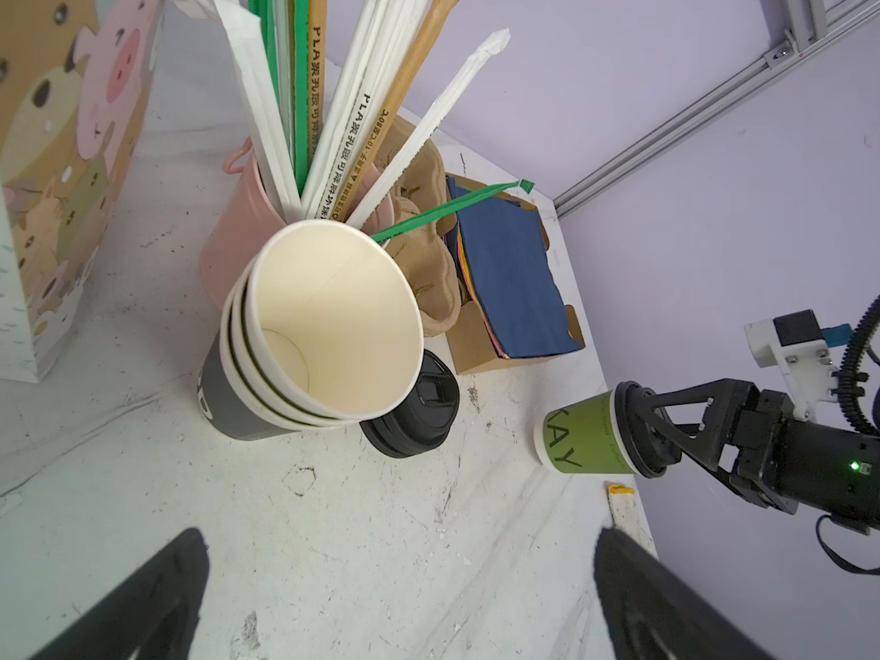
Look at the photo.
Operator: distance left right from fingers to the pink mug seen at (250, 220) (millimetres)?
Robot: left: 88 mm
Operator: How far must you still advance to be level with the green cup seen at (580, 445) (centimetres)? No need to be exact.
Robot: approx. 25 cm
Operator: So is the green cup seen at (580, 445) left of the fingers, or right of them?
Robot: right
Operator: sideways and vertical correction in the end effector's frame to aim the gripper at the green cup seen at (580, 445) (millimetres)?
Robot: right: 180 mm / down: 194 mm
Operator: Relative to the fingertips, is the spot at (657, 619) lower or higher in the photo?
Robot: lower
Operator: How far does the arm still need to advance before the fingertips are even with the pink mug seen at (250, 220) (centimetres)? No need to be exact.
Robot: approx. 16 cm
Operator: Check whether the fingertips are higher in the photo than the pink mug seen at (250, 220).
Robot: no
